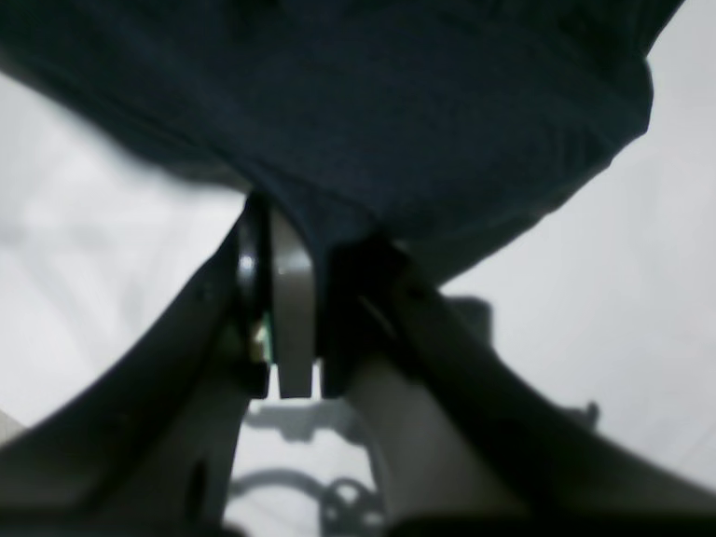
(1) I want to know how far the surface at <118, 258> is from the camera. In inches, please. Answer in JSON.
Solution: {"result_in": 10.5}
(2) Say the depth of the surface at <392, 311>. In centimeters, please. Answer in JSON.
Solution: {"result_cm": 8.3}
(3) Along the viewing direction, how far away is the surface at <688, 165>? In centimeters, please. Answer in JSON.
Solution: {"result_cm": 28.1}
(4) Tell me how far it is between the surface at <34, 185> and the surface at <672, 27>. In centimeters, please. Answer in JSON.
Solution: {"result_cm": 34.1}
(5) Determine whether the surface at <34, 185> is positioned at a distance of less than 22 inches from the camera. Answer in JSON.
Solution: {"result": true}
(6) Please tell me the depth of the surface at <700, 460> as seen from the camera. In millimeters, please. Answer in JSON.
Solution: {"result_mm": 313}
